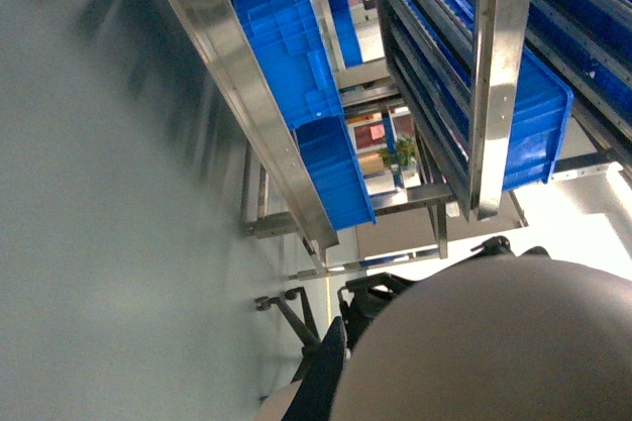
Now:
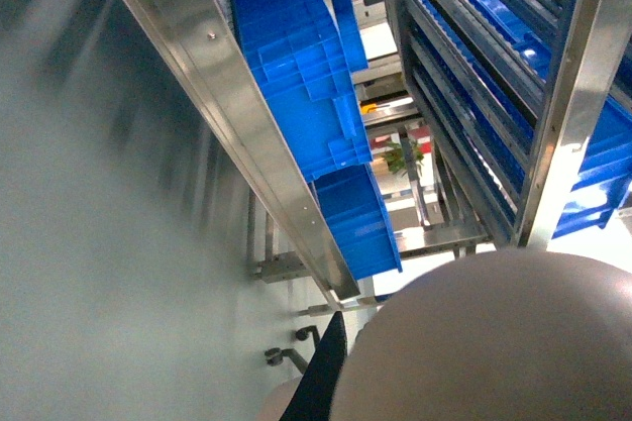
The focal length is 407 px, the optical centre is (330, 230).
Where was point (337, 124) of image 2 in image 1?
[312, 75]
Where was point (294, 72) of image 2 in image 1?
[275, 29]
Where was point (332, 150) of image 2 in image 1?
[309, 101]
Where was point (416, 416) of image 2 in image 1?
on the gripper
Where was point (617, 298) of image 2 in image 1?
on the gripper
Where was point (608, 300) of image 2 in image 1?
on the gripper
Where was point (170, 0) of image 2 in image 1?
out of view
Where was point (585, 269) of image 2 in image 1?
on the gripper
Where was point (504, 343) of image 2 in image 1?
on the gripper
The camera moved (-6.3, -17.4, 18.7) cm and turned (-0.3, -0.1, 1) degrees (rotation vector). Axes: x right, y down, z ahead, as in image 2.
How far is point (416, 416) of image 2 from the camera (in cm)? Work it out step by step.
Same point in image 1: it moves with the camera, so can't triangulate
Depth by eye ≈ 6.7 cm
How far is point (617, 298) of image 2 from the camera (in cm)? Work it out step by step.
Same point in image 1: it moves with the camera, so can't triangulate
Depth by eye ≈ 7.2 cm
